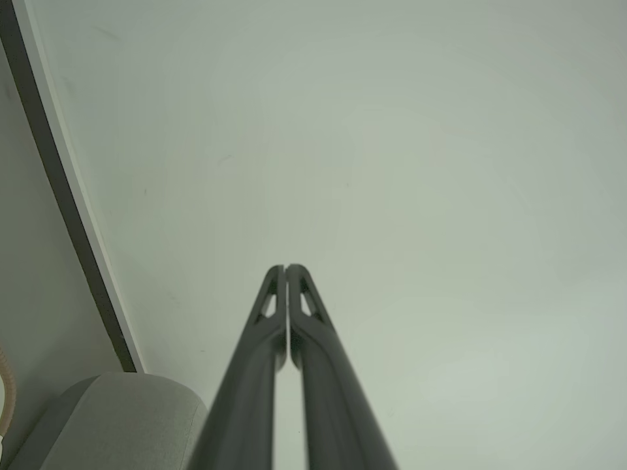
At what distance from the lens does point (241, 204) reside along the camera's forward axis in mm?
663

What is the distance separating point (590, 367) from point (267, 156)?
1.09 m

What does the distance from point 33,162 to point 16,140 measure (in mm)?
50

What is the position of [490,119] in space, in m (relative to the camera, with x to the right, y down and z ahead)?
(0.319, -0.208, 0.614)

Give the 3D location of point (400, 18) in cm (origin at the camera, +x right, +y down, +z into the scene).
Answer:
(13.7, -34.4, 52.9)

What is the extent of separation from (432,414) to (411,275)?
585mm

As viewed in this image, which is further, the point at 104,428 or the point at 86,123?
the point at 86,123

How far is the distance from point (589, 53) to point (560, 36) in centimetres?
6.4

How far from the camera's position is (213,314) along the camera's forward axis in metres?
0.81

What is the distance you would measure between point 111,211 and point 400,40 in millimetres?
646

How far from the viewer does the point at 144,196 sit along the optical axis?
25.19 inches

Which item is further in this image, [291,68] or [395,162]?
[395,162]

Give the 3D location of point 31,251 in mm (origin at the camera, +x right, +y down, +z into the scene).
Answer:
(-551, 31, 557)

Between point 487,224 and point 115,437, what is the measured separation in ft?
2.73

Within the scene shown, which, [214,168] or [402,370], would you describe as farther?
[402,370]

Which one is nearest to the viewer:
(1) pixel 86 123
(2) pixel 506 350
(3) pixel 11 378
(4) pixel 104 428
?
(3) pixel 11 378

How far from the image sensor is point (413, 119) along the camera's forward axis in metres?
0.60

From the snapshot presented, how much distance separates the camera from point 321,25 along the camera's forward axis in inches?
20.65

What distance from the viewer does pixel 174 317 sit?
80.7cm

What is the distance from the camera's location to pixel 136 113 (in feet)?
1.85

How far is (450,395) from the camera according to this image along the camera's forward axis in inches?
39.52

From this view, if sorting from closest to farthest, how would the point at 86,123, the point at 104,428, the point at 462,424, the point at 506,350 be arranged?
the point at 104,428
the point at 86,123
the point at 506,350
the point at 462,424

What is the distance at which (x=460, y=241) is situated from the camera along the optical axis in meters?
0.74
